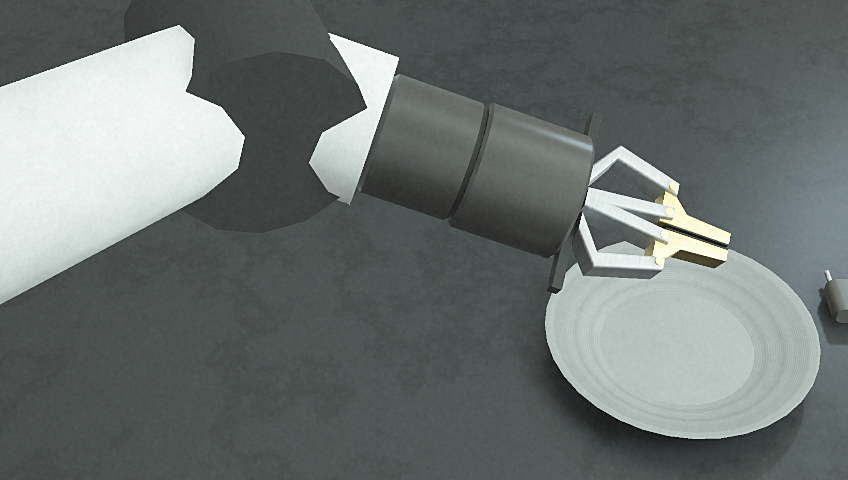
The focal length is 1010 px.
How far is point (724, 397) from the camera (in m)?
0.762
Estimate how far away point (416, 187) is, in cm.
49.5
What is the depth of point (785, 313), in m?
0.804
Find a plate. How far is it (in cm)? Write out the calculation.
Position in the image: (686, 345)
Endpoints: (554, 359), (817, 335)
Span in pixels = sqrt((817 - 554)^2 + (359 - 335)^2) = 264 px
Actual span ≈ 20.4 cm
Depth = focal length * actual span / span in pixels = 1010 * 20.4 / 264 = 78.0 cm
